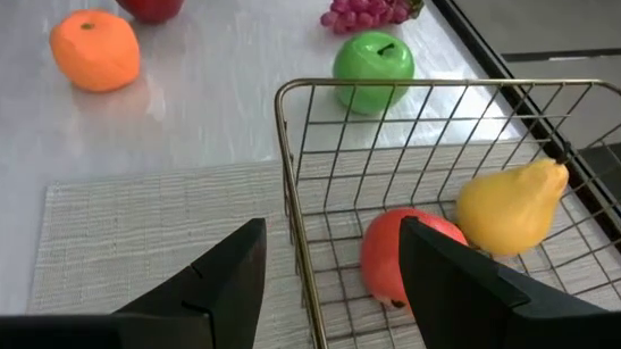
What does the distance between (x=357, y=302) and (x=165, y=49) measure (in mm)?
328

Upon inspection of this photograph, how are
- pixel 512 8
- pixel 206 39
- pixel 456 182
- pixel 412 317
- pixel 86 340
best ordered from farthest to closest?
pixel 512 8 > pixel 206 39 > pixel 456 182 > pixel 412 317 > pixel 86 340

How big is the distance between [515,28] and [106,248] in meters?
2.498

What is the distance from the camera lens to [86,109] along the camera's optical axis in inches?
13.44

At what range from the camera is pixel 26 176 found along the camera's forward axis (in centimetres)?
29.4

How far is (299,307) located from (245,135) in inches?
6.59

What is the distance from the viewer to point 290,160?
0.194 meters

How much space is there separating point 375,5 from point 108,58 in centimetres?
30.5

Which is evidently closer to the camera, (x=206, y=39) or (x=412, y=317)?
(x=412, y=317)

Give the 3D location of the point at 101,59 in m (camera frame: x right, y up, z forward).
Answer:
(-0.185, 0.101, 0.324)

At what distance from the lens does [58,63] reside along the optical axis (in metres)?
0.324

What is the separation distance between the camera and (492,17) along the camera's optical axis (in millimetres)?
2191

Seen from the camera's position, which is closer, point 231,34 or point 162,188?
point 162,188

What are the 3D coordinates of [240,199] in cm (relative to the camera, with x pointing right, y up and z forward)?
(-6.0, -2.1, 31.7)

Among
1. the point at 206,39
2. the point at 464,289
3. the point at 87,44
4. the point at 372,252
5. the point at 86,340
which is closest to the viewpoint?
the point at 86,340

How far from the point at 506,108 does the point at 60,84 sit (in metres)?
0.489

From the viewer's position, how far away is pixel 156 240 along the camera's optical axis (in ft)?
0.929

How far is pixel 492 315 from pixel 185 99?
0.357 metres

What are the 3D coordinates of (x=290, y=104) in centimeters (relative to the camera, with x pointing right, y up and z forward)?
(-2.2, 7.4, 39.0)

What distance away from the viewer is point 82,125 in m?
0.331

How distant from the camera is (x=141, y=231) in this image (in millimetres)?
285

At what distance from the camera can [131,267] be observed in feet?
0.880

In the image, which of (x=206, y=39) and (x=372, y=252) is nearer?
(x=372, y=252)
